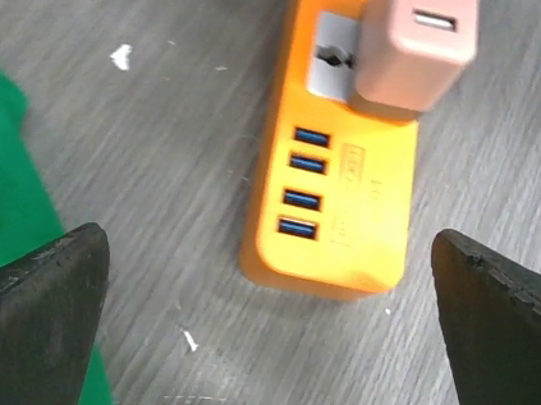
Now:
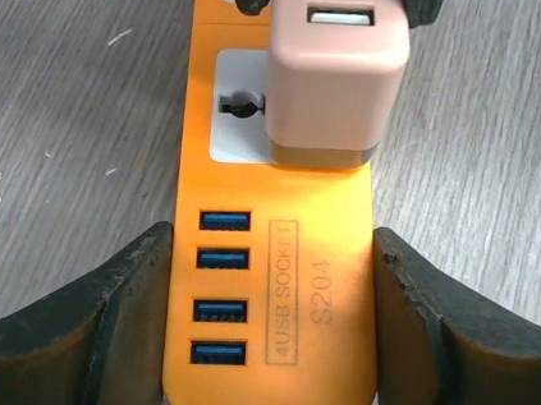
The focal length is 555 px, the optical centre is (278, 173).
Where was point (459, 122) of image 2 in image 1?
[484, 99]
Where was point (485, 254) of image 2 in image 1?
[488, 197]
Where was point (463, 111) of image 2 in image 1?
[487, 93]
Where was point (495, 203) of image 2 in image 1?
[500, 163]
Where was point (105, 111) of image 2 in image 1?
[221, 22]
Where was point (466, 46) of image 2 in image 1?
[496, 46]
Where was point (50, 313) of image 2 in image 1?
on the gripper
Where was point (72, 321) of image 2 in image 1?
on the gripper
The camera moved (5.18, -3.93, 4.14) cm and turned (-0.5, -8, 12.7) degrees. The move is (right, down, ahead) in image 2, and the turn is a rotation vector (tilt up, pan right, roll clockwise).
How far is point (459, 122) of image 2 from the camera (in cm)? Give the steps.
Same point in image 1: (484, 99)
Lens distortion: small
Corrected for the turn = (484, 99) rotated by (0.5, 8, -12.7) degrees = (553, 34)
Shift in x = 553 - 459 = 94 px
Pixels from centre = 553 - 278 = 275 px
Depth = (focal length * move right - pixels from centre * move ahead) / shift = (555 * 5.18 - 275 * 4.14) / 94 = (2874.9 - 1138.5) / 94 = 1736.4 / 94 = 18.5 cm
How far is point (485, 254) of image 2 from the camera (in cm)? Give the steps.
Same point in image 1: (488, 197)
Lens distortion: small
Corrected for the turn = (488, 197) rotated by (0.5, 8, -12.7) degrees = (581, 135)
Shift in y = 135 - 254 = -119 px
Pixels from centre = 135 - 173 = -38 px
Depth = (focal length * move down - pixels from centre * move ahead) / shift = (555 * (-3.93) - (-38) * 4.14) / (-119) = (-2181.15 - (-157.32)) / (-119) = -2023.83 / (-119) = 17.0 cm
